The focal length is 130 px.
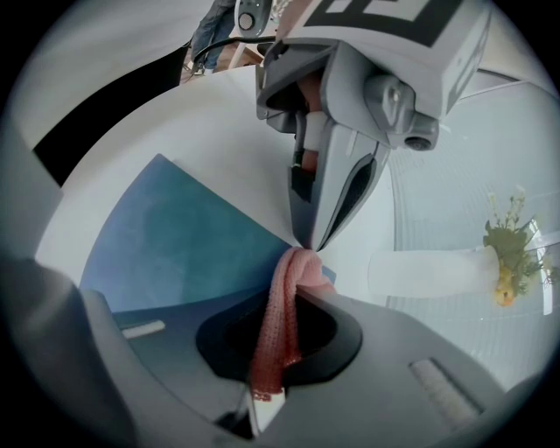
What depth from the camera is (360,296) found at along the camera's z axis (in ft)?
0.69

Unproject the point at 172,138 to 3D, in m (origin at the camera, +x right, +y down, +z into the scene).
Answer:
(-0.091, -0.067, 0.082)

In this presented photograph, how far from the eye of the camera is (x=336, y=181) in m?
0.07

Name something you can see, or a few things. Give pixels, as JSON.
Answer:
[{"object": "pink cloth", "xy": [282, 338]}]

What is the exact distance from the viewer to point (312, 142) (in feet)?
0.21

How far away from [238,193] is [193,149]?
0.06 m

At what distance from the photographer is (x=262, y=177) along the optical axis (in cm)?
12.6

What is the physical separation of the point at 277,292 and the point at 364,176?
11.1 cm

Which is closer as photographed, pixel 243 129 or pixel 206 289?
pixel 206 289

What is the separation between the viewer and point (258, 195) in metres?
0.12

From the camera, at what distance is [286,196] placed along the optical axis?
0.14 m

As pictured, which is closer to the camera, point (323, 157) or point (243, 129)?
point (323, 157)

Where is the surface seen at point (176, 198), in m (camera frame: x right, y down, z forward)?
(-0.072, -0.014, 0.076)

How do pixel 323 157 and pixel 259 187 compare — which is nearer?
pixel 323 157

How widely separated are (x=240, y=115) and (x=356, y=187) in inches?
5.59

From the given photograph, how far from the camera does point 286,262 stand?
0.11 m

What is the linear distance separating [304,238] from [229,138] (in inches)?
4.58

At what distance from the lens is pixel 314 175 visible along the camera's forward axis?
7.1 cm
